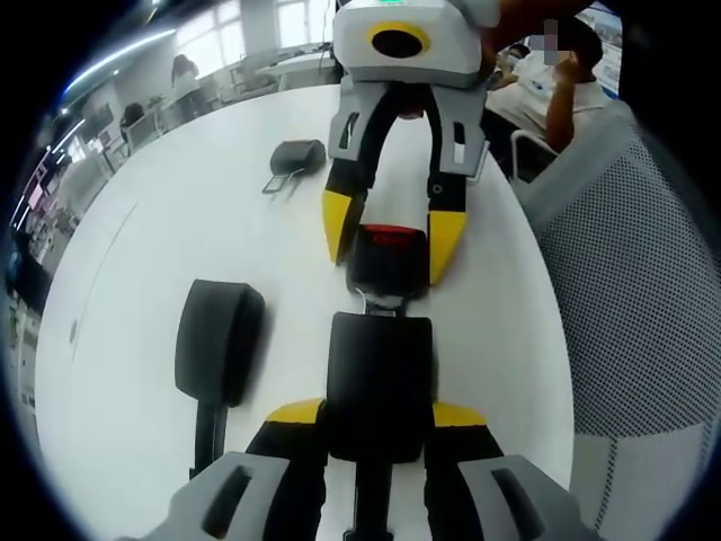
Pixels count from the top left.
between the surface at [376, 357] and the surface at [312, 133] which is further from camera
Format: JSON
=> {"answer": "surface at [312, 133]"}
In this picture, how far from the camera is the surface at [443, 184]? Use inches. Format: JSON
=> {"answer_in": 5.1}
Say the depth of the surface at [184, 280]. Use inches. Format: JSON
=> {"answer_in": 6.4}
